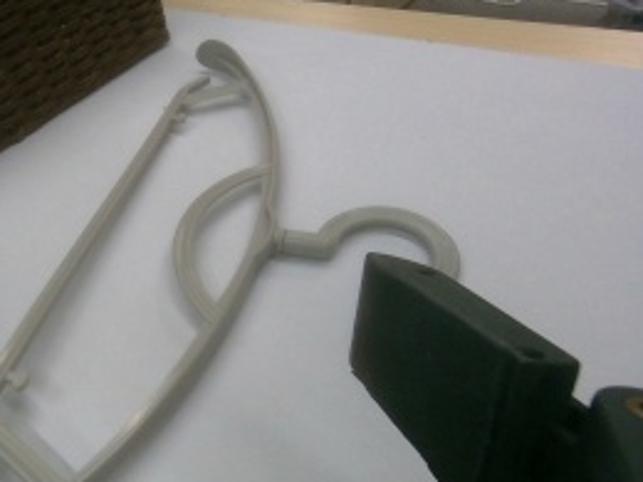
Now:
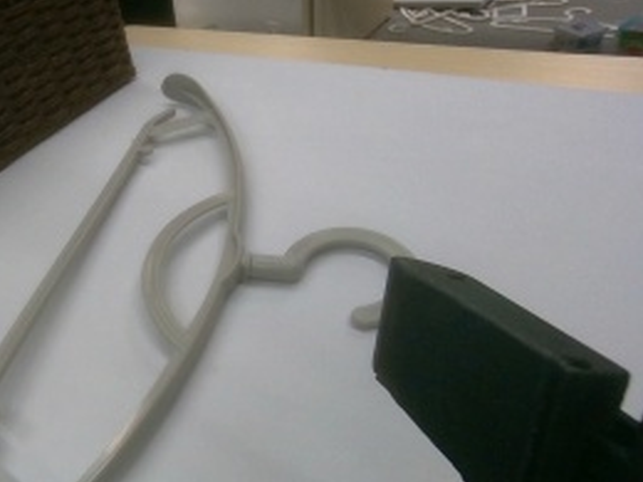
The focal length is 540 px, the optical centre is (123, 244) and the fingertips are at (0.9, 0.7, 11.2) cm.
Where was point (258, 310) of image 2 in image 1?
[289, 286]
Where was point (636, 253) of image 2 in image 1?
out of view
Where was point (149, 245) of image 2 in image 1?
[180, 217]
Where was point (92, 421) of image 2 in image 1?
[120, 388]
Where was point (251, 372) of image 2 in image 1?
[279, 347]
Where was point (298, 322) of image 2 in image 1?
[329, 300]
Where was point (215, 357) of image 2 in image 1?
[244, 331]
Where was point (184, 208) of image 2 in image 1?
[217, 180]
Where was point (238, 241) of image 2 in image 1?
[271, 215]
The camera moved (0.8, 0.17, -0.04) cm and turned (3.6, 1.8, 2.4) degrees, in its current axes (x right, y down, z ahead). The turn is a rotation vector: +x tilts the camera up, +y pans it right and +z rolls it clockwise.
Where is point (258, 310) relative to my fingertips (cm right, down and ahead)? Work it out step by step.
In image 1: (289, 286)
Lens distortion: small
With the camera's turn undone = (289, 286) rotated by (-3.6, -1.8, -2.4) degrees = (274, 313)
Parallax in x = 274 - 258 = 16 px
Pixels from centre = 274 - 123 = 151 px
Depth = (focal length * move right - pixels from centre * move ahead) / parallax = (540 * 0.8 - 151 * (-0.04)) / 16 = (432 - (-6.04)) / 16 = 438.04 / 16 = 27.4 cm
Right of the camera = (x - centre x) * depth / focal length = (258 - 123) * 27.4 / 540 = 6.8 cm
Down from the camera = (y - centre y) * depth / focal length = (310 - 244) * 27.4 / 540 = 3.3 cm
From the fingertips = (right, down, depth) - fingertips = (6.8, 3.3, 27.4) - (0.9, 0.7, 11.2) = (5.9, 2.6, 16.2) cm
Is that point where the fingertips would close? no
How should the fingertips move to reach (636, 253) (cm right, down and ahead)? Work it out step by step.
In image 1: out of view, so can't triangulate
Depth by eye: about 24.1 cm
Right of the camera: about 23.2 cm
Down from the camera: about 0.4 cm
From the fingertips = (right, down, depth) - fingertips = (23.2, 0.4, 24.1) - (0.9, 0.7, 11.2) = (22.3, -0.3, 12.9) cm
Is that point where the fingertips would close? no
